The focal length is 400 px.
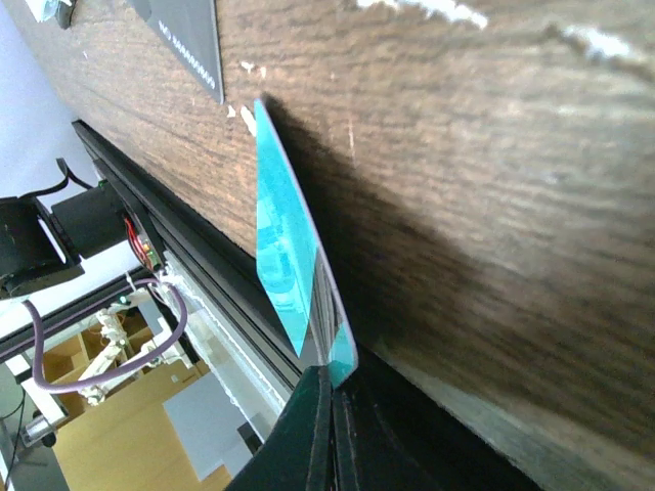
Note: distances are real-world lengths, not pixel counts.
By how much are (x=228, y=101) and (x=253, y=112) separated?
1.2 centimetres

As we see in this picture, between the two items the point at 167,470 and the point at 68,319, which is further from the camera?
the point at 167,470

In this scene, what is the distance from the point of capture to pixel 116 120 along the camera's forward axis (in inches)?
9.45

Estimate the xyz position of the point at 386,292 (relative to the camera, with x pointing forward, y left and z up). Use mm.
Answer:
(78, -12, -9)

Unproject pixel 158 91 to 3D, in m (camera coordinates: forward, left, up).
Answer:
(0.136, 0.057, 0.053)

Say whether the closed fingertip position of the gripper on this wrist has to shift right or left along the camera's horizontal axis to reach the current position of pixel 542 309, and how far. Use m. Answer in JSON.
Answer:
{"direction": "right", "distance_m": 0.025}

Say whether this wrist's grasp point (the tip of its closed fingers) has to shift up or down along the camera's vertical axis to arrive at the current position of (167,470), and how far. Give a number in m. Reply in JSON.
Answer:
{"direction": "down", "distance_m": 1.839}

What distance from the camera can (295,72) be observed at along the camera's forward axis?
0.066m

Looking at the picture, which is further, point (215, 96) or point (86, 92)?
point (86, 92)

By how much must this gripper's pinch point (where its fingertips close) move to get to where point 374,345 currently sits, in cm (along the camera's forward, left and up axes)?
(0.1, -1.0, 1.0)

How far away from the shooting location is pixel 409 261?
6.7cm

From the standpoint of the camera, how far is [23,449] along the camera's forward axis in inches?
29.35

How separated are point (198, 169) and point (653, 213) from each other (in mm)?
137

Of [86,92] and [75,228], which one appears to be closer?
[86,92]

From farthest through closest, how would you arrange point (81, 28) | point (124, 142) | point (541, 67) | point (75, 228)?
point (75, 228) > point (124, 142) > point (81, 28) > point (541, 67)

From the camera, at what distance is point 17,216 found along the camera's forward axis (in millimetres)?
360

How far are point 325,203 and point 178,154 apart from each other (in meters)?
0.102

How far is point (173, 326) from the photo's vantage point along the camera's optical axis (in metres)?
1.360

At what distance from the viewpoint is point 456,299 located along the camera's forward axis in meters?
0.061

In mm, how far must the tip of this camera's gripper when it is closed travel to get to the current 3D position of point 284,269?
34

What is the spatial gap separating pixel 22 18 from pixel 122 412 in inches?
158.84

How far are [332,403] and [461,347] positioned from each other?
0.027m

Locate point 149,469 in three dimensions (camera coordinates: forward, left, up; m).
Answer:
(3.302, 1.467, -1.869)

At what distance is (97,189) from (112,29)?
0.303m

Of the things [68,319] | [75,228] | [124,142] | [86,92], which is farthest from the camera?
[68,319]

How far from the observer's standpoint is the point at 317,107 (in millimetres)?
66

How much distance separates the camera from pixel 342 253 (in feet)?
0.279
